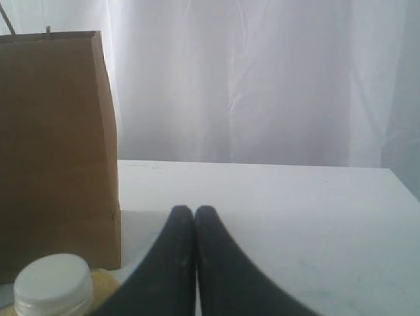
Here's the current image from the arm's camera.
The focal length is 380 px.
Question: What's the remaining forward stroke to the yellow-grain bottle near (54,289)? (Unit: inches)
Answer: 2.3

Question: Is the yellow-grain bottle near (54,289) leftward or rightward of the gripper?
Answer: left

